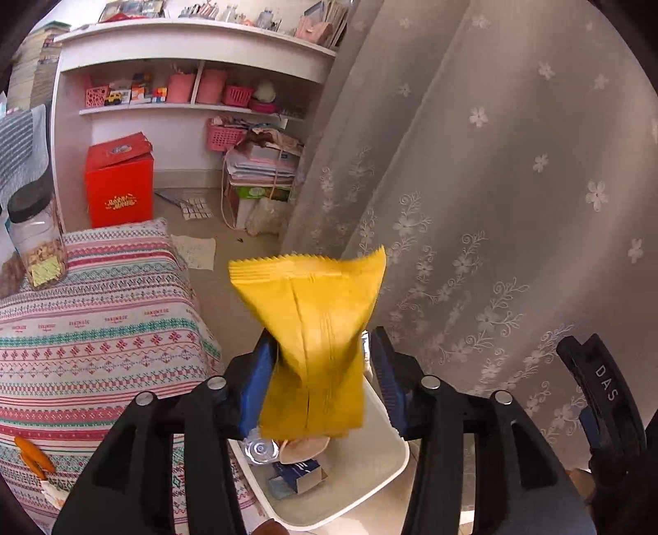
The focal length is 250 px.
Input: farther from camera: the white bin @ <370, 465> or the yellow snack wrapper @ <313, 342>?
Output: The white bin, it's more distant.
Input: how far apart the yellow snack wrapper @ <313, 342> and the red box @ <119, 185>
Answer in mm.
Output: Estimated: 888 mm.
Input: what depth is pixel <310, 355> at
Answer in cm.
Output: 10.5 cm.
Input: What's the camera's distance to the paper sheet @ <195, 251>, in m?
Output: Around 0.812 m.
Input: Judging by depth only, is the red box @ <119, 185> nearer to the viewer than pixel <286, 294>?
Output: no
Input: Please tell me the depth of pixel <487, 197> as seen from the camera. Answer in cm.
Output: I'd estimate 36.4 cm.
